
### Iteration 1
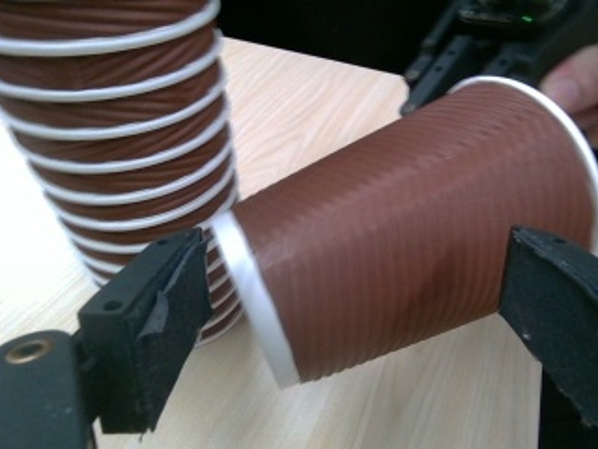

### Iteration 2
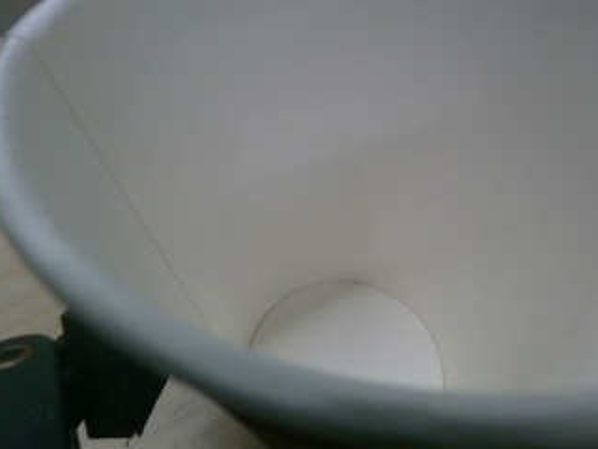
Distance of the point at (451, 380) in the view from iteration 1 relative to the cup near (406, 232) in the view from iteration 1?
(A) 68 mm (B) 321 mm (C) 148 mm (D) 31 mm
(C) 148 mm
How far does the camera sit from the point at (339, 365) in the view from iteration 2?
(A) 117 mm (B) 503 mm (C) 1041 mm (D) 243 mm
(A) 117 mm
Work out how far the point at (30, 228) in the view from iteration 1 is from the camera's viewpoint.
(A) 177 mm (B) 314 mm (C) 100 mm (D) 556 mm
(B) 314 mm
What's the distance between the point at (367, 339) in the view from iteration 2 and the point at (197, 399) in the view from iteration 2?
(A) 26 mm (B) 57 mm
(B) 57 mm
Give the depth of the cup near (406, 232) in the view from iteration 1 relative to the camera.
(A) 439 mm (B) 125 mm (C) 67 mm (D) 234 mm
(B) 125 mm
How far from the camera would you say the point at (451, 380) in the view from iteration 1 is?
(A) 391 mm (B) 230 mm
(B) 230 mm
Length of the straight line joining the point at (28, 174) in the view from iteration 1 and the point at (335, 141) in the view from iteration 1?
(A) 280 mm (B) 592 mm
(A) 280 mm
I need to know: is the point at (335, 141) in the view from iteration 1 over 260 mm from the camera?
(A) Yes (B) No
(A) Yes
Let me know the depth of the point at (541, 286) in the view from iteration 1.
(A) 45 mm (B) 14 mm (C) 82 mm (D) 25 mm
(C) 82 mm
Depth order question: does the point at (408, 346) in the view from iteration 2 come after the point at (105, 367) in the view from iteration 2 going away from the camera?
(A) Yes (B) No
(A) Yes
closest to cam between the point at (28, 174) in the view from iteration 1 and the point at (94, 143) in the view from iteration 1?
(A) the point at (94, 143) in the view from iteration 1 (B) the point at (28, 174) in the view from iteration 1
(A) the point at (94, 143) in the view from iteration 1
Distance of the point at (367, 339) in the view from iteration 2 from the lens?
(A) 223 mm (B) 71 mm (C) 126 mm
(C) 126 mm
